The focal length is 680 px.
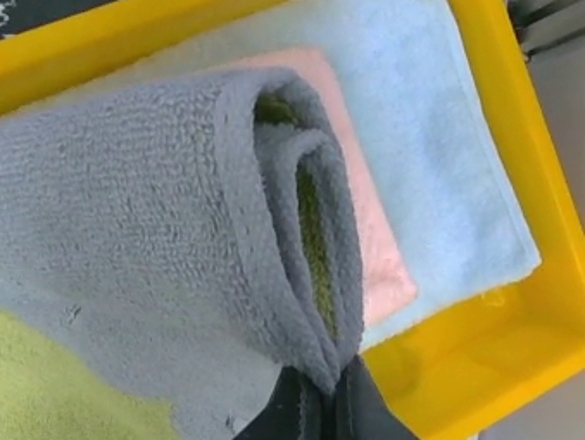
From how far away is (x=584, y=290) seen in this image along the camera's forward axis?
345 millimetres

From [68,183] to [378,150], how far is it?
229mm

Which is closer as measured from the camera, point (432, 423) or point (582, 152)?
point (432, 423)

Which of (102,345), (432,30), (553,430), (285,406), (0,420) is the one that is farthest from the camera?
(553,430)

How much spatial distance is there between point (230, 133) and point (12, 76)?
0.629 feet

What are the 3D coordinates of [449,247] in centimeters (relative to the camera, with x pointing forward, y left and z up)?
(37.1, -8.7, -1.6)

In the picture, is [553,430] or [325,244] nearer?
[325,244]

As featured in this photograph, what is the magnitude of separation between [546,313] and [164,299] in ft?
0.933

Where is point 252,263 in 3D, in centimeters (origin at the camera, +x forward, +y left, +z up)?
(12.6, 0.7, -0.8)

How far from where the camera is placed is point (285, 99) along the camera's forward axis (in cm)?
13.1

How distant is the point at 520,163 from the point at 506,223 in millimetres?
33

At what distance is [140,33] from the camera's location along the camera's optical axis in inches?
11.91

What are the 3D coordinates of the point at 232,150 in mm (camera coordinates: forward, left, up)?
(124, 11, 12)

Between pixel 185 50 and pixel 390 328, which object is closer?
pixel 185 50

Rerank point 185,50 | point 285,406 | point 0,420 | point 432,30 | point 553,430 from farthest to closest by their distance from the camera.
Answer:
point 553,430, point 432,30, point 185,50, point 0,420, point 285,406

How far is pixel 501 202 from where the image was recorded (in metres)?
0.360

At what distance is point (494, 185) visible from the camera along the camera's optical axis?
35.9 cm

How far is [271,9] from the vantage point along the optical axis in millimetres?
340

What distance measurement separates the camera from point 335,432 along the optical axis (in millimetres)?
97

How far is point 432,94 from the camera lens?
0.359 metres

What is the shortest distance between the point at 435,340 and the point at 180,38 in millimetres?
213

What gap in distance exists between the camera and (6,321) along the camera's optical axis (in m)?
0.216

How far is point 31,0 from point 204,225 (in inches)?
9.95
